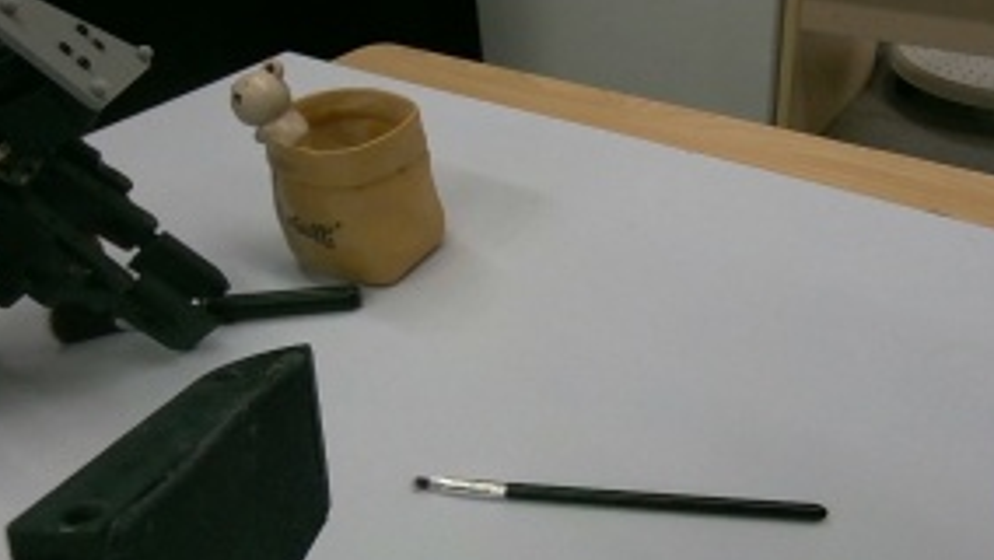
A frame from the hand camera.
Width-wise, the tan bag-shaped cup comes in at 0.074 m.
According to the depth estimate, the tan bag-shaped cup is 0.358 m from the camera.
